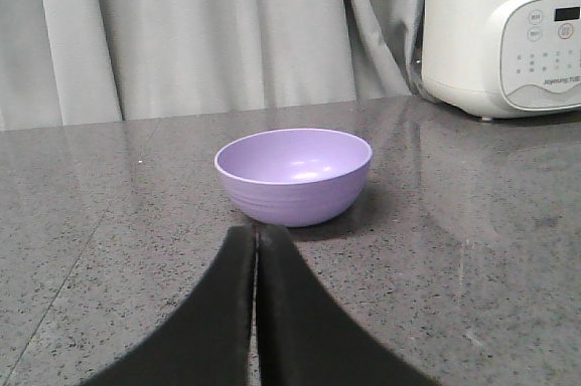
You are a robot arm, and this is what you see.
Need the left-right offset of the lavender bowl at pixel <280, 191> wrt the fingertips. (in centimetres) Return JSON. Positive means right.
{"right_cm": 1.8}
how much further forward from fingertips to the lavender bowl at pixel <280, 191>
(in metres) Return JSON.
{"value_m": 0.228}
